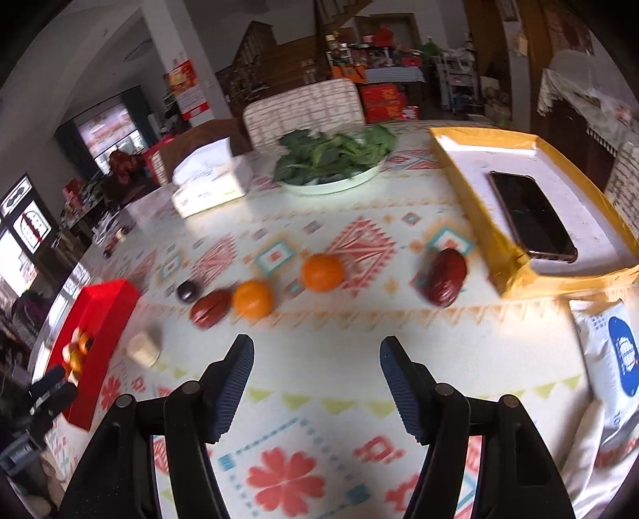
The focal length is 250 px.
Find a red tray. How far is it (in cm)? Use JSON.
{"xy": [116, 305], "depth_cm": 26.0}
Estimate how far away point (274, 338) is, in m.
0.196
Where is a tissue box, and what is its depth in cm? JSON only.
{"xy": [225, 183], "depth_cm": 36.9}
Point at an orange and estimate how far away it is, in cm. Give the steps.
Position in the image: (322, 271)
Endpoints: (301, 272), (345, 272)
Size in the image = 345 − 301 = 44 px
Physical size ≈ 3.6 cm
Distance = focal length × physical size / size in the image = 250 × 3.6 / 44 = 20.5 cm
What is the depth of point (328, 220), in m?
0.281
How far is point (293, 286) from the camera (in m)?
0.229
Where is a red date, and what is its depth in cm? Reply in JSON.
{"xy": [449, 271], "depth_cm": 15.8}
